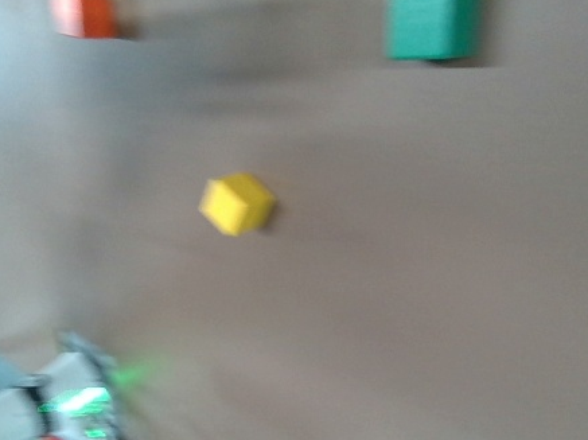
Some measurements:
To avoid crossing, the arm entering from the image's right edge should take which object, the orange block at (82,15) or the cube at (432,19)?
=> the cube
If the cube at (432,19) tows the yellow block at (238,203) behind it, which way is the pair heading in the image, right or left?
=> right
Cropping in from just one edge, from which edge, bottom or top, would the yellow block at (238,203) survive longer than the orange block at (82,15)?
=> top
If your eyes travel down the frame, which of the yellow block at (238,203) or the cube at (432,19) is the final one they meet?
=> the yellow block
Which should a helper touch first if told to work through the objects from right to left in this photo, the yellow block at (238,203) or the orange block at (82,15)?
=> the yellow block
In a depth image where larger numbers mean farther from the camera, which would have the larger value, the cube at (432,19) or the orange block at (82,15)?
=> the orange block
